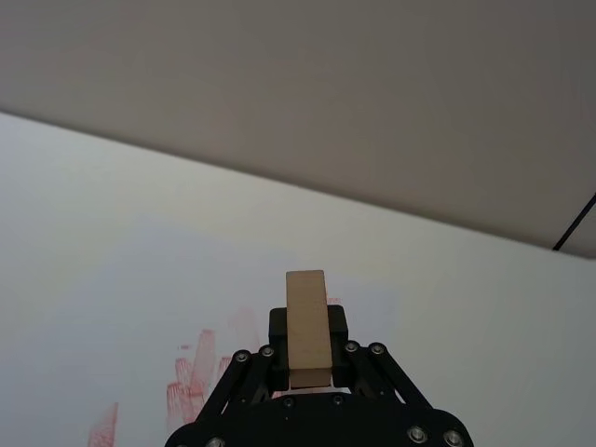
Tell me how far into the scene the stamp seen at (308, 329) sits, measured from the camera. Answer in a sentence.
The range from the camera to the stamp seen at (308, 329) is 15.7 centimetres.
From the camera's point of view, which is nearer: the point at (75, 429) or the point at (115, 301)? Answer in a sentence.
The point at (75, 429) and the point at (115, 301) differ in depth, and the closer of them is the point at (75, 429).
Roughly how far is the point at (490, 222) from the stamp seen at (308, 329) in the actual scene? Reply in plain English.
Straight-line distance, the point at (490, 222) to the stamp seen at (308, 329): 24.9 centimetres.
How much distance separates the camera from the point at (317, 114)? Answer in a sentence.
The distance from the camera to the point at (317, 114) is 31.5 centimetres.
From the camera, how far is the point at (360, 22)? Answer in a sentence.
The range from the camera to the point at (360, 22) is 25.9 centimetres.
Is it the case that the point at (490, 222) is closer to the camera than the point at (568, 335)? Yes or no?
no
